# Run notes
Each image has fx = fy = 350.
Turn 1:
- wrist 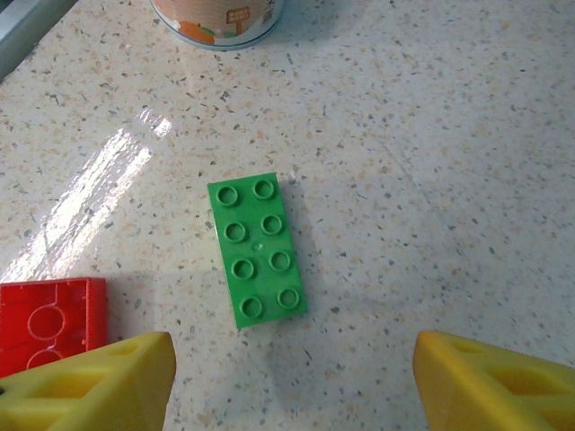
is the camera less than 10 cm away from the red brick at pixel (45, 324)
no

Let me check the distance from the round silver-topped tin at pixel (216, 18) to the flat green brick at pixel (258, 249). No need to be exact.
11 cm

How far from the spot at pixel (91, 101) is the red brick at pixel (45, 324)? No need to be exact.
10 cm

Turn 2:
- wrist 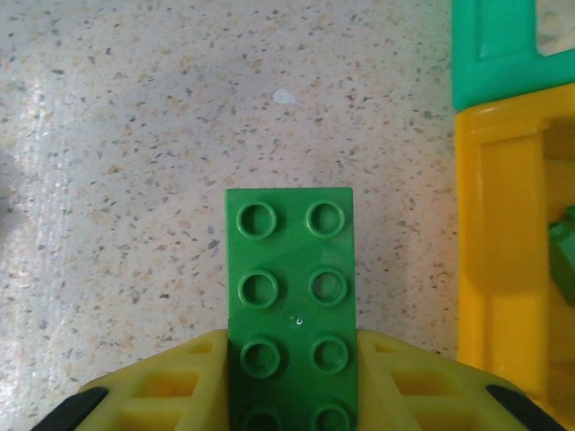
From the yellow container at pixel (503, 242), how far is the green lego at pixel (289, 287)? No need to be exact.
9 cm

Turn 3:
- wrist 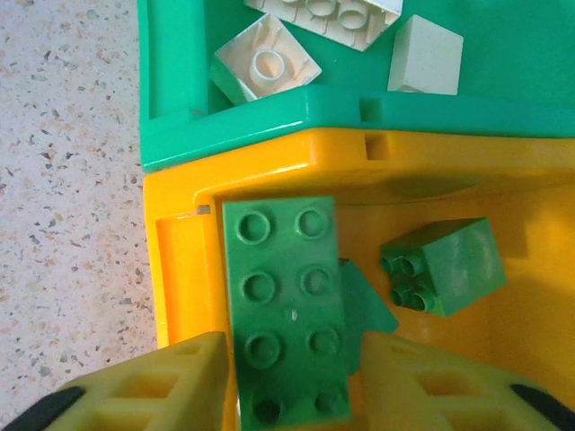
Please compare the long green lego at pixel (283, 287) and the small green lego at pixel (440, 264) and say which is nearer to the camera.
the long green lego

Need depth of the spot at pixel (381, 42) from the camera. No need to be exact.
18 cm

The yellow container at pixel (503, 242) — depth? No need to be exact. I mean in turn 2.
13 cm

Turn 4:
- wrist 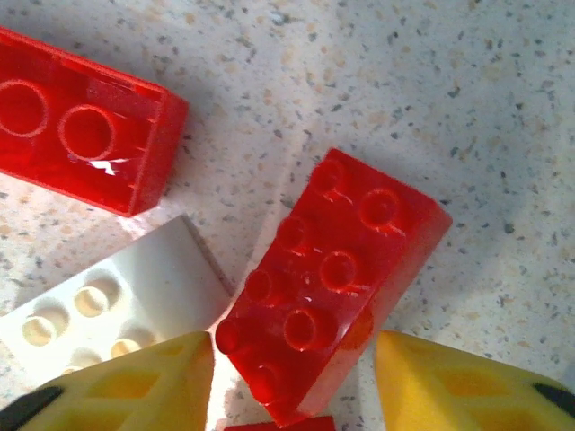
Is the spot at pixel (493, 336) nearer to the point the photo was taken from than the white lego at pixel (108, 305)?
no

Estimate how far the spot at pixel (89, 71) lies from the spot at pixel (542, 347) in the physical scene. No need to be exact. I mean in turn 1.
28 cm

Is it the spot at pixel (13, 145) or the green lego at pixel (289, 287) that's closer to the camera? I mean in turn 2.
the green lego at pixel (289, 287)

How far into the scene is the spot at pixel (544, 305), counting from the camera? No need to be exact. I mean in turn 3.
16 cm

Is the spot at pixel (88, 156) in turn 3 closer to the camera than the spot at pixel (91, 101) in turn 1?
yes

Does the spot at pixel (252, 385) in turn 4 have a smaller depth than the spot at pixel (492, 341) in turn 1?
yes

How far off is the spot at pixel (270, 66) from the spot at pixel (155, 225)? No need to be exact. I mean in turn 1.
10 cm

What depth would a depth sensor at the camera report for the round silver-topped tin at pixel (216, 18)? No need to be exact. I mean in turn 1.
16 cm

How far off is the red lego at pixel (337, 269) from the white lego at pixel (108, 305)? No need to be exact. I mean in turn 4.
6 cm

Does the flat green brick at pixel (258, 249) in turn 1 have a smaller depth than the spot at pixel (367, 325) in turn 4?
no

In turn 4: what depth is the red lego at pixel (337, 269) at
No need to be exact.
8 cm

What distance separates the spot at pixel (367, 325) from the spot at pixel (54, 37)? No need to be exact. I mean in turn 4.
12 cm

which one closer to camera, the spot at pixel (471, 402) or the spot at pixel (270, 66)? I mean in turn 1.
the spot at pixel (471, 402)

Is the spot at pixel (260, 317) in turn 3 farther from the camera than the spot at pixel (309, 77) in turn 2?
no

